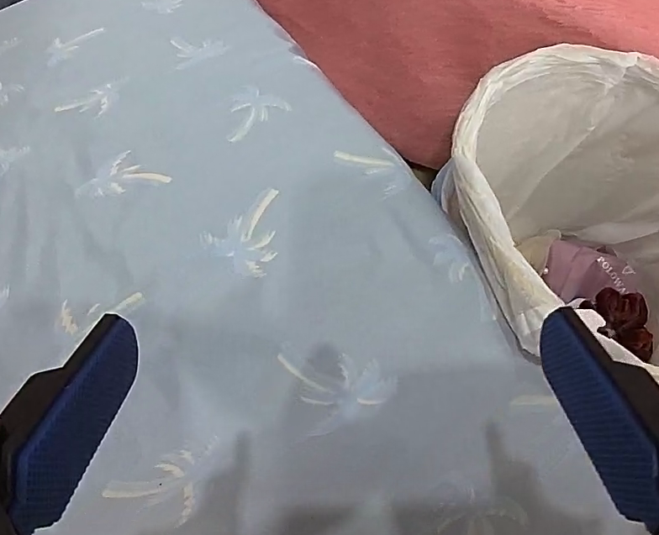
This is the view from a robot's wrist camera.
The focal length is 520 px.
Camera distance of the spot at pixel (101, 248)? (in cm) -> around 26.1 centimeters
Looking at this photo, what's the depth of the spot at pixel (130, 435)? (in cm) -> around 21.0 centimeters
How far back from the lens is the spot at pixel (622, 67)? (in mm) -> around 303 millimeters
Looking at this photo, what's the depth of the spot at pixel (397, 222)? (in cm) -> around 26.5 centimeters
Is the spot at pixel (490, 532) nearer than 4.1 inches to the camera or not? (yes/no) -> no
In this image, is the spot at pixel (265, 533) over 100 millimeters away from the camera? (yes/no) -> yes
